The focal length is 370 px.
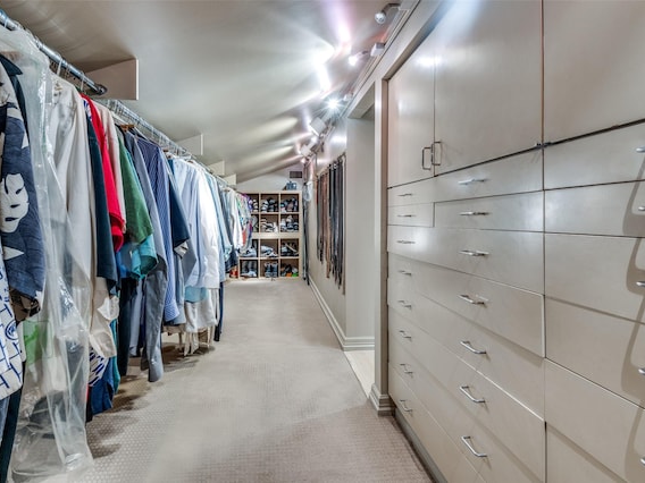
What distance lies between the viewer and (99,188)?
113 cm

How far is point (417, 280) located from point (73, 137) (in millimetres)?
1448

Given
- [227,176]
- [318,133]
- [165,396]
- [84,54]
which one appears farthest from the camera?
[227,176]

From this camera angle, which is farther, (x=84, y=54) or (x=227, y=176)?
(x=227, y=176)

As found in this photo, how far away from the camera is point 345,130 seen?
339cm

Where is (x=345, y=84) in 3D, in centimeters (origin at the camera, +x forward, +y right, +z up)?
(298, 19, 128)

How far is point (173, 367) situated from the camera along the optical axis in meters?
2.83

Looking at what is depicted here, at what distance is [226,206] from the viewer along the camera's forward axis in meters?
3.79

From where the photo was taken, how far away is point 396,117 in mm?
2036

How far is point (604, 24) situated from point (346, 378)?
2.46m

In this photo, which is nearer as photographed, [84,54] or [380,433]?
[84,54]

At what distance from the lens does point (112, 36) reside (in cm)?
147

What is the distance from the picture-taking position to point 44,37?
137cm

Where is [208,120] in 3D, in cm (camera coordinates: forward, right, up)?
(283, -88, 94)

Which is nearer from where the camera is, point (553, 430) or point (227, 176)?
point (553, 430)

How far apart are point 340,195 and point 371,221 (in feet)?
1.62

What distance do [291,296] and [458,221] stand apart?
462 centimetres

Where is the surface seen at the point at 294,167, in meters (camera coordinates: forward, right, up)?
(8.32, -0.64, 1.70)

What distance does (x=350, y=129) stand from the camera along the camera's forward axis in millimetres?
3279

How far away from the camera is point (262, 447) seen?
5.99 ft

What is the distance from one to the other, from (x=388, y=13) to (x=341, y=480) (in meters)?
2.17

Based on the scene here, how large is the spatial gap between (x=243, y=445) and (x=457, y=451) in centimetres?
105

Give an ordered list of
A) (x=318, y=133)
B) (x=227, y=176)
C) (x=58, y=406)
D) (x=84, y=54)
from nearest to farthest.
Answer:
1. (x=58, y=406)
2. (x=84, y=54)
3. (x=318, y=133)
4. (x=227, y=176)
